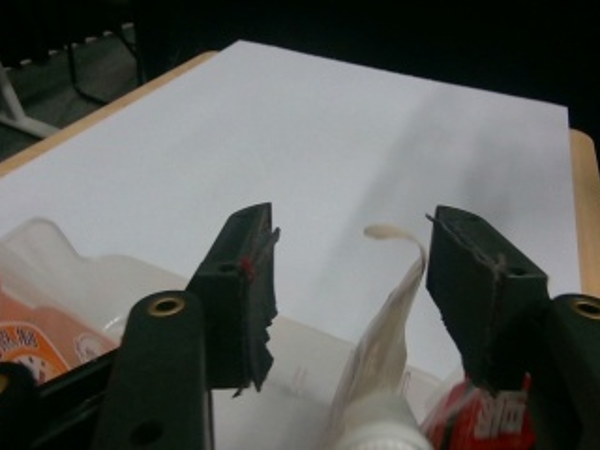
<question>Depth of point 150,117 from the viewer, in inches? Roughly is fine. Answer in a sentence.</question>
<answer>Point 150,117 has a depth from the camera of 19 in.</answer>
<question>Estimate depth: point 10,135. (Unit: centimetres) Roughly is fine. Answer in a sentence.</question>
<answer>From where the picture was taken, point 10,135 is about 159 cm away.</answer>
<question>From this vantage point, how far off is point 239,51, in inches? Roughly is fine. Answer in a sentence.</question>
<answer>Seen from the camera, point 239,51 lies at a depth of 25 in.</answer>
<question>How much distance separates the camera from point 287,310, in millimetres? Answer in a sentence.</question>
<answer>The range from the camera to point 287,310 is 282 mm.</answer>
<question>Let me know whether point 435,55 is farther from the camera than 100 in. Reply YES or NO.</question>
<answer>NO.</answer>
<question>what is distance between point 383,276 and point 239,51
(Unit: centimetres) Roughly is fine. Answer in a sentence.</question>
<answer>Taking depth into account, point 383,276 and point 239,51 are 48 cm apart.</answer>
